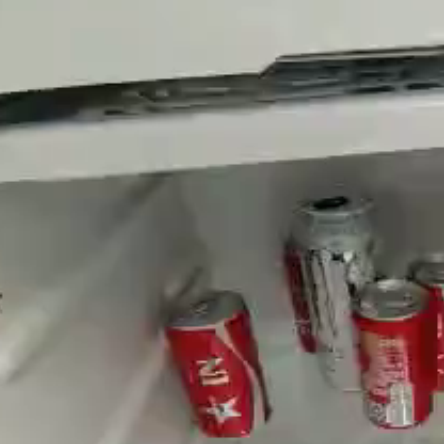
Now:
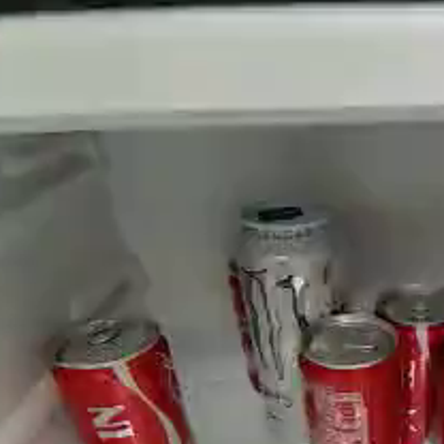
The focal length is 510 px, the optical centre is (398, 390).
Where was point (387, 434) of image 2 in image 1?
[422, 372]
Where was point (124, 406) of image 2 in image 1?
[222, 358]
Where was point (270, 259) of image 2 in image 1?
[326, 239]
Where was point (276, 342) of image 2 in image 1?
[331, 305]
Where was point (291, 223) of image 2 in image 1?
[341, 210]
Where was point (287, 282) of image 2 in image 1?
[339, 257]
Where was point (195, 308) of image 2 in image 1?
[253, 283]
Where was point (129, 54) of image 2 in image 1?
[301, 132]
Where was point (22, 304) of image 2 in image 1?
[143, 283]
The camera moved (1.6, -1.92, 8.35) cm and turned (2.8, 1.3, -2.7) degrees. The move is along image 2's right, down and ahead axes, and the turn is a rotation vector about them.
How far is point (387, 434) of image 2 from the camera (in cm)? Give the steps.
Match in image 1: (422, 372)
Lens distortion: small
Corrected for the turn = (422, 372) rotated by (-2.8, -1.3, 2.7) degrees = (411, 398)
Shift in y = 398 - 434 = -36 px
Pixels from centre = 398 - 390 = 8 px
Depth = (focal length * move down - pixels from centre * move ahead) / shift = (510 * (-1.92) - 8 * 8.35) / (-36) = (-979.2 - 66.8) / (-36) = -1046 / (-36) = 29.1 cm
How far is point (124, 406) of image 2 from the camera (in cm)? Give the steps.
Match in image 1: (222, 358)
Lens distortion: small
Corrected for the turn = (222, 358) rotated by (-2.8, -1.3, 2.7) degrees = (210, 374)
Shift in x = 210 - 124 = 86 px
Pixels from centre = 210 - 398 = -188 px
Depth = (focal length * move right - pixels from centre * move ahead) / shift = (510 * 1.6 - (-188) * 8.35) / 86 = (816 - (-1569.8)) / 86 = 2385.8 / 86 = 27.7 cm
